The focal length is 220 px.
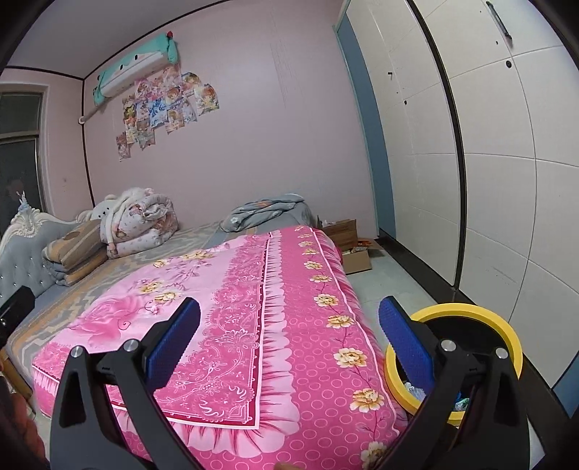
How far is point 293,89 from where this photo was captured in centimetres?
159.0

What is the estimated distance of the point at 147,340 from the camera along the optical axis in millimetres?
69

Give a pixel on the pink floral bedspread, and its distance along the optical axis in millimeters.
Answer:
(253, 307), 463 millimeters

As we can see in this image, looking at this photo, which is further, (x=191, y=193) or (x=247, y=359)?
(x=191, y=193)

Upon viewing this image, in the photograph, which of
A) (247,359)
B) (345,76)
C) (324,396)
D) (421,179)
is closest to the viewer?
(324,396)

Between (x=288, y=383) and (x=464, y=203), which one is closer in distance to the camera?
(x=288, y=383)

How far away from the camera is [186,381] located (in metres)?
0.257

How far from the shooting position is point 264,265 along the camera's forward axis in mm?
678

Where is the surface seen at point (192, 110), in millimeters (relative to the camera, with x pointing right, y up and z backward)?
(-880, 1112, -1620)

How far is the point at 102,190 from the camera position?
1802mm

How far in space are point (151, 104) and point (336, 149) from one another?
183.2 centimetres

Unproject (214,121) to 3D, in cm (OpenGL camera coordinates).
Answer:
(-66.8, 98.4, -166.5)

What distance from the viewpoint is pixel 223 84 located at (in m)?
1.554

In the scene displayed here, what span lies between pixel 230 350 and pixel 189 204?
1.831 m

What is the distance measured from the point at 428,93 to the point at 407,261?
1114 millimetres

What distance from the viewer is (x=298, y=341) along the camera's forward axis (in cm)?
33.9

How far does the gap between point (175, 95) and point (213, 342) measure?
83.96 inches

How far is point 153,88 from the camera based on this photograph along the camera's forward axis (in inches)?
59.49
